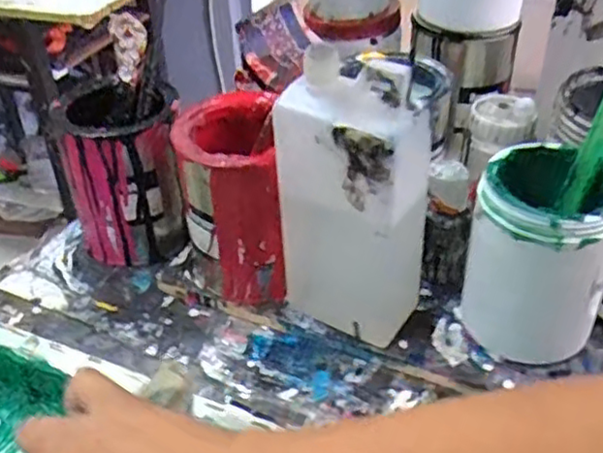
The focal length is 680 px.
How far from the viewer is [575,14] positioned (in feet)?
2.08

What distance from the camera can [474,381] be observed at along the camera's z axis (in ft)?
1.69

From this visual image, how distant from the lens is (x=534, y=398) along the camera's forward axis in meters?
0.28

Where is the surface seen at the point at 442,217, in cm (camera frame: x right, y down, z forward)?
(11.5, -0.7, 55.3)

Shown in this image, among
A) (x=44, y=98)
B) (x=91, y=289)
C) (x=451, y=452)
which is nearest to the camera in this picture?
(x=451, y=452)

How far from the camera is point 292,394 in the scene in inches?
20.60

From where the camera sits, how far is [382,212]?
17.80 inches

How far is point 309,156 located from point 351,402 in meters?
0.19

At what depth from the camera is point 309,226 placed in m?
0.50

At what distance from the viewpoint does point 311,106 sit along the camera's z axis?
447 millimetres

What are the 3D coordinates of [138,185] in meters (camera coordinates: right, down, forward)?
(-0.142, -0.035, 0.600)

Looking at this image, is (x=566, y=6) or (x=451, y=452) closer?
(x=451, y=452)

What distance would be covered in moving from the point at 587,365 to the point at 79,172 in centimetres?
45.1

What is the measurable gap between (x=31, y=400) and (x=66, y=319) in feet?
0.32

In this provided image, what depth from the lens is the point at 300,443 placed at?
31.2 centimetres

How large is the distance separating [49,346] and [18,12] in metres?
1.16

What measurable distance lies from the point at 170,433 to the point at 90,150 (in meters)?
0.32

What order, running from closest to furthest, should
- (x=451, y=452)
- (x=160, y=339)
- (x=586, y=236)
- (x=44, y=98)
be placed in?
(x=451, y=452) → (x=586, y=236) → (x=160, y=339) → (x=44, y=98)

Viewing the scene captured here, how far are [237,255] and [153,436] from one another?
0.23 meters

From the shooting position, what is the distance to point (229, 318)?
0.59 meters

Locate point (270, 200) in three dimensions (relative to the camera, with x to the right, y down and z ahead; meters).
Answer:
(-0.023, -0.020, 0.515)

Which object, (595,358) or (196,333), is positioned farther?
(196,333)

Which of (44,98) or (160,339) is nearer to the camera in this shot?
(160,339)
